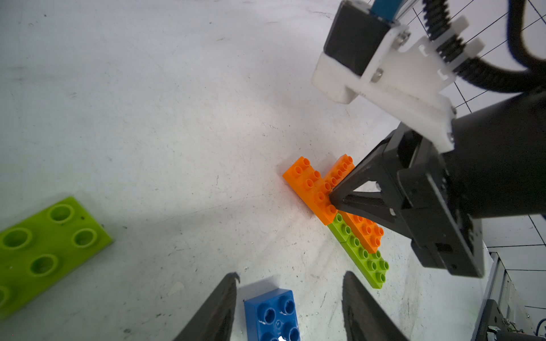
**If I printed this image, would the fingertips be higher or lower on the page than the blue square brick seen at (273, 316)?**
Higher

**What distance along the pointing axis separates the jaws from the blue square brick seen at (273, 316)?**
Roughly 1.0 centimeters

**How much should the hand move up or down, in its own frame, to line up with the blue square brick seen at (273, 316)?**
Down 4.9 centimeters

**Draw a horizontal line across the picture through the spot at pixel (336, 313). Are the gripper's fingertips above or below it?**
Above

